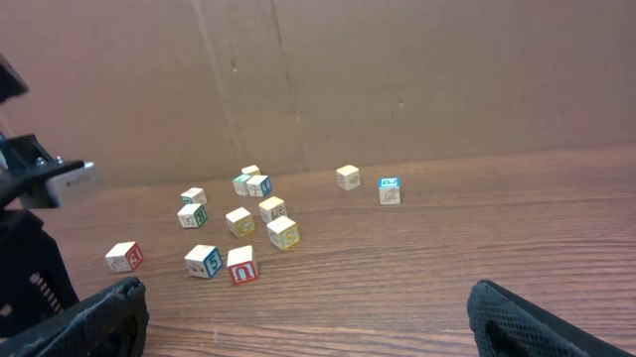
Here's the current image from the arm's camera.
[request] Shove the blue-faced cube at <390, 182> toward the cream cube at <283, 232>: does it go left or right in this picture?
[reply] Left.
[request] If someone pokes the left side of the cream cube at <283, 232> from the camera's perspective, does it slide closer or farther with respect to the blue-faced cube at <390, 182>?
[reply] Closer.
